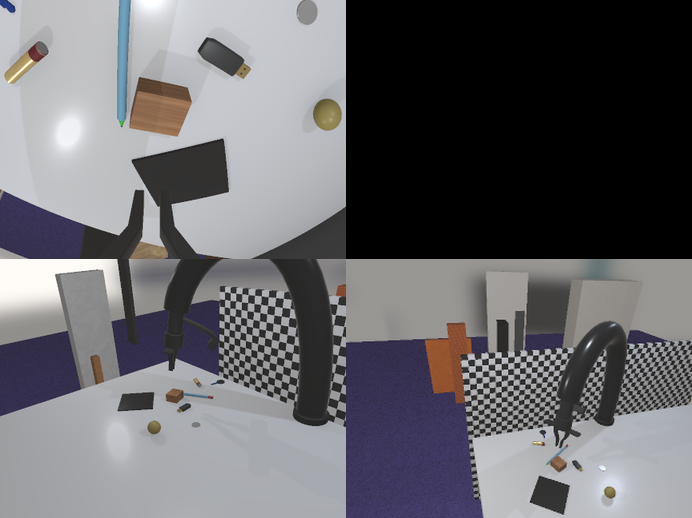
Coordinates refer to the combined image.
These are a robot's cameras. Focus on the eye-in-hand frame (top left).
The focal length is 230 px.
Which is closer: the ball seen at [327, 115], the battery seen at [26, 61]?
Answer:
The battery is the nearer one.
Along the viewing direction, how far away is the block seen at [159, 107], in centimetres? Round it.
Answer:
Approximately 19 cm.
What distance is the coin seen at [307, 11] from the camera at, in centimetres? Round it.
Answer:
Looks like 16 cm.
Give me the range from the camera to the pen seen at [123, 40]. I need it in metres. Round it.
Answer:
I'd say 0.16 m.
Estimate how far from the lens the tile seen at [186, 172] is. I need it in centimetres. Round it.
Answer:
Looks like 28 cm.
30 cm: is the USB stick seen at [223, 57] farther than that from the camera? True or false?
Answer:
false
